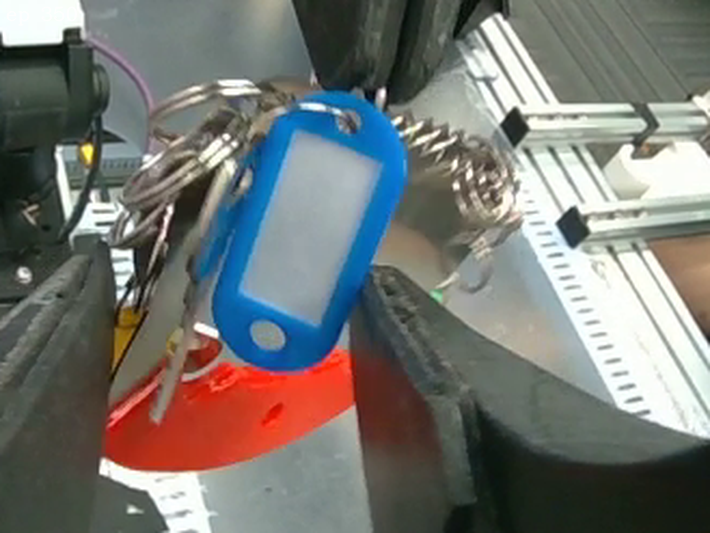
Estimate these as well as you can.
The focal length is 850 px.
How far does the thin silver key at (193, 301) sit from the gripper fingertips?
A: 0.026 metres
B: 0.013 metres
B: 0.013 metres
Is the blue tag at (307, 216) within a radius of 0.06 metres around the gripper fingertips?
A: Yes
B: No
A: Yes
